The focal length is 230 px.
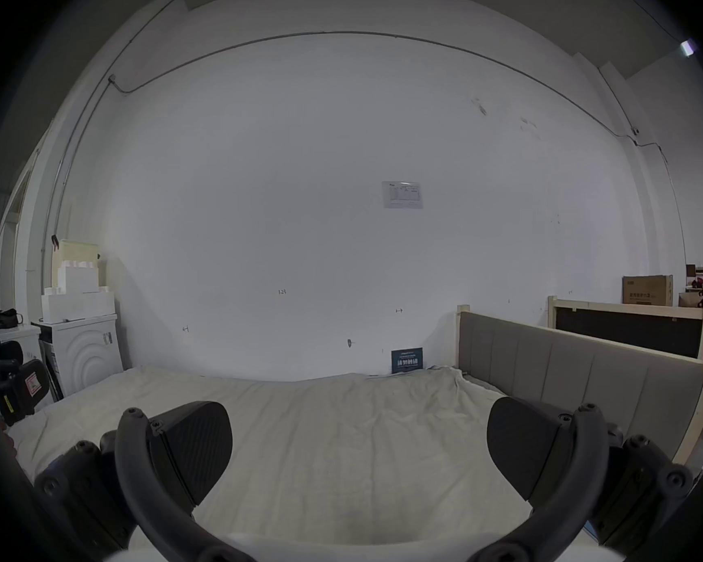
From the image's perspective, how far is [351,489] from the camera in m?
0.39

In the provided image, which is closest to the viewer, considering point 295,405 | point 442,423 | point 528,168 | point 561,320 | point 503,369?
point 442,423

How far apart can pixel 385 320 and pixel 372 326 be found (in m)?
0.08

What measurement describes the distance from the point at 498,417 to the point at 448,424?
0.70 m

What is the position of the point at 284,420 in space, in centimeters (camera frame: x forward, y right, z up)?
(70.3, -24.2, -49.1)

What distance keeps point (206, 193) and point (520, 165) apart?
2.10m

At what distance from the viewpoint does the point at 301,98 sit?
3.929ft

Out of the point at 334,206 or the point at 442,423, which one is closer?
the point at 442,423

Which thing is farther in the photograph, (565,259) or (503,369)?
(565,259)

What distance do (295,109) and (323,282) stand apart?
1131mm

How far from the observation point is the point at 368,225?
1.19 metres

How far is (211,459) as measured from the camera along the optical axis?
0.186ft

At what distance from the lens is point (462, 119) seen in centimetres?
122.7

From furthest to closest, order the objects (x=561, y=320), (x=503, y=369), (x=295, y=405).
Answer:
(x=561, y=320), (x=295, y=405), (x=503, y=369)

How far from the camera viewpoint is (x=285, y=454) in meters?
0.51

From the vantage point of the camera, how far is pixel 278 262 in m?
1.17

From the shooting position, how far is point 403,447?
0.53 metres

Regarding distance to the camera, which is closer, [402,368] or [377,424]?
[377,424]

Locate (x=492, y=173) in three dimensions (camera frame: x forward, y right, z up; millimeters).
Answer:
(1226, 918, 715)

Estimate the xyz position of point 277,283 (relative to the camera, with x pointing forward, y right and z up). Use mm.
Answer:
(1166, -385, -9)

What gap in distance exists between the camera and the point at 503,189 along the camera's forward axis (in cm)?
122.6

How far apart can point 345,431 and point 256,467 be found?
303mm

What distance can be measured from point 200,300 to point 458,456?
138.2cm
